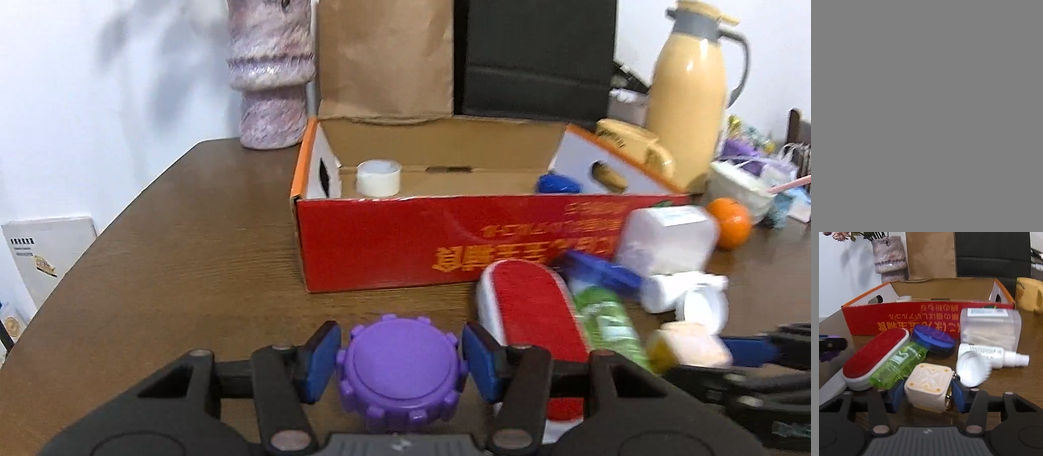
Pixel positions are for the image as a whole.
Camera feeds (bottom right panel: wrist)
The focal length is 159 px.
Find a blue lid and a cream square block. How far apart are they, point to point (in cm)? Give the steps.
Blue lid: at (932, 338), depth ≈ 20.2 cm
Cream square block: at (928, 383), depth ≈ 13.4 cm
Difference across the image ≈ 4.2 cm
Depth difference = 20.2 - 13.4 = 6.8 cm
Total distance = sqrt(difference across the image^2 + depth difference^2) = sqrt(4.2^2 + 6.8^2) = 8.0 cm
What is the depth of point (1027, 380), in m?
0.172
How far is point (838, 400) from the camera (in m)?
0.077
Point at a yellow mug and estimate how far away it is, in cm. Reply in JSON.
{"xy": [1032, 296], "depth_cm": 33.2}
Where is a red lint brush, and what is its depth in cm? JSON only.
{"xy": [877, 353], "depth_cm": 20.8}
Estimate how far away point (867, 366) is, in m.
0.188
